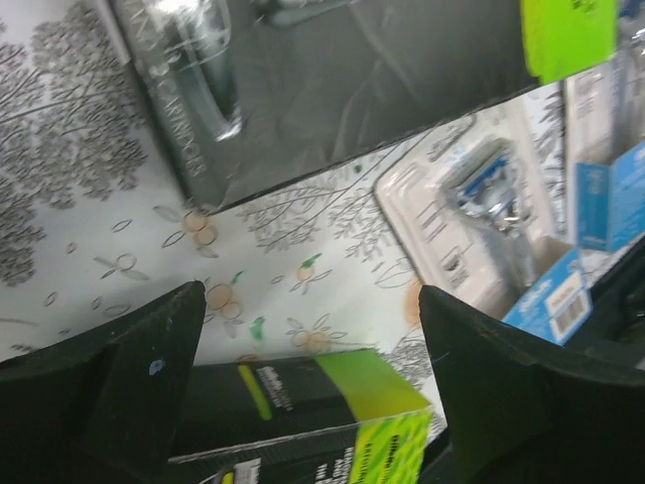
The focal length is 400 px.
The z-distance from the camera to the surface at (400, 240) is 0.21 m.
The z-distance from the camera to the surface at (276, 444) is 0.15 m.
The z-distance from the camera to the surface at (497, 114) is 0.21 m.
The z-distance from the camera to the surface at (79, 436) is 0.07 m.
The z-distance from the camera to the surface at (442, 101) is 0.13 m.
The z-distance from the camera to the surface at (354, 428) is 0.16 m.
